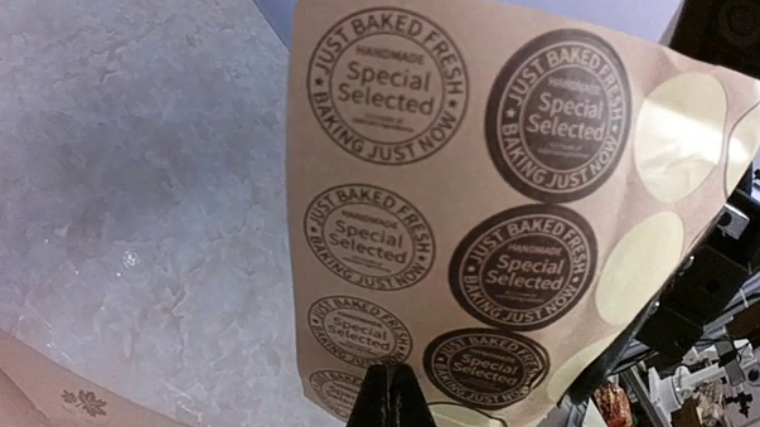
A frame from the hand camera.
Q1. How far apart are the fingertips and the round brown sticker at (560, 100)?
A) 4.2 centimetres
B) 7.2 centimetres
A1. B

